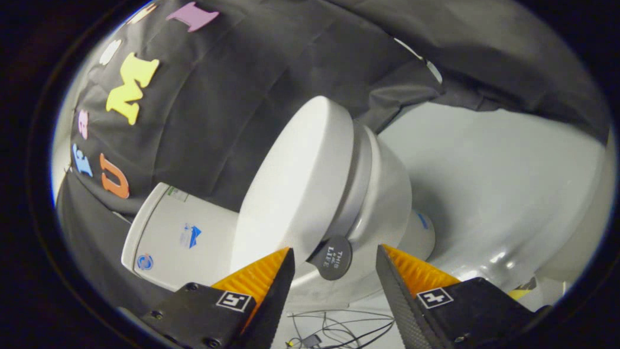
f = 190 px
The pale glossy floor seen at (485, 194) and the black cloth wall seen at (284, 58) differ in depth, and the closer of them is the pale glossy floor.
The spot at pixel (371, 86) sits eighty-seven centimetres from the camera.
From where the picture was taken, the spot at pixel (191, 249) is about forty centimetres away.
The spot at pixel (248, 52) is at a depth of sixty-seven centimetres.
